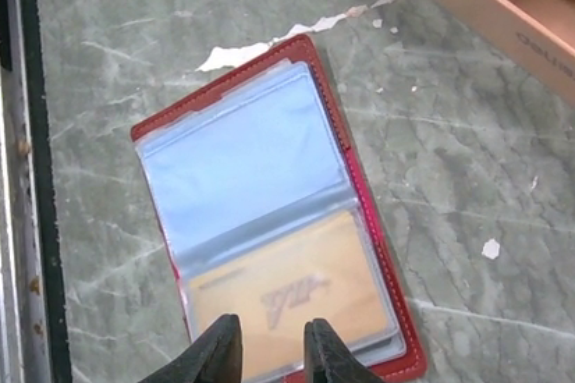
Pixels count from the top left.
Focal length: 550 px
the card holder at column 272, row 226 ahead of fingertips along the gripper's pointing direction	9 cm
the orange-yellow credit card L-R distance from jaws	1 cm right
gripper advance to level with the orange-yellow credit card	6 cm
